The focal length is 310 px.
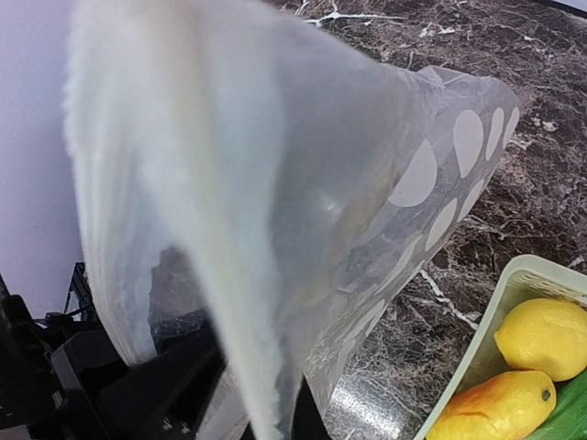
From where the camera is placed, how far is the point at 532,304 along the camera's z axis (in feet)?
0.574

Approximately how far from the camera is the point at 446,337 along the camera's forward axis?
0.792 feet

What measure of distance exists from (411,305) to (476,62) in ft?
0.856

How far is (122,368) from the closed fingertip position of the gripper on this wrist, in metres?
0.068

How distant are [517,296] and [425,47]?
0.911ft

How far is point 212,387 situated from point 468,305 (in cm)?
22.4

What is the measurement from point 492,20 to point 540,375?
0.356 metres

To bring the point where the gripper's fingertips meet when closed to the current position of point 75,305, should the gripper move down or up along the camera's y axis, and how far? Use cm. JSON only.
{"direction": "down", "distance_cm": 14.8}

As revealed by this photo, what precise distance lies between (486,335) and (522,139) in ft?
0.597

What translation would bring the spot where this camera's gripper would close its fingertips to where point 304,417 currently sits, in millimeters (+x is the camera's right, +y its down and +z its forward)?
(4, -5, -29)

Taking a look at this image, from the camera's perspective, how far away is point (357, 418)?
0.265m

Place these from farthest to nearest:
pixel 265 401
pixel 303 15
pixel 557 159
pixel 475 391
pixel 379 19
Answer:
pixel 303 15
pixel 379 19
pixel 557 159
pixel 475 391
pixel 265 401

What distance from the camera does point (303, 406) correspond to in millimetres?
69

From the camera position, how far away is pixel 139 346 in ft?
0.347

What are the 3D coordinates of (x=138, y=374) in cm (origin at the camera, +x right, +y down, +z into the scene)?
(-5.5, 5.7, 9.9)

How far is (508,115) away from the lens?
237 millimetres

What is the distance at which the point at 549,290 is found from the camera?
173 millimetres

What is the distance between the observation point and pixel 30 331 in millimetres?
105

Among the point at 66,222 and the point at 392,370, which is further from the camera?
the point at 66,222

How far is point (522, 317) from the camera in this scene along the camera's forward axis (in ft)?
0.572

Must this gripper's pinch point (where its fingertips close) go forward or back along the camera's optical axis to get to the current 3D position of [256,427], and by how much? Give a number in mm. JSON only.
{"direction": "back", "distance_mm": 33}

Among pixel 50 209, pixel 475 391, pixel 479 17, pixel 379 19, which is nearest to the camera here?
pixel 475 391

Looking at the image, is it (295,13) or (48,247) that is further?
(48,247)

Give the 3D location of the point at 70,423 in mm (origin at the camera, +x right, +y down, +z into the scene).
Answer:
(-79, 75, 80)

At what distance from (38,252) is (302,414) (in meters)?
0.738

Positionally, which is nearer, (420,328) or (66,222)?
(420,328)

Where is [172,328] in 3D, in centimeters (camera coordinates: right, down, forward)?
(-4.5, 4.3, 11.5)
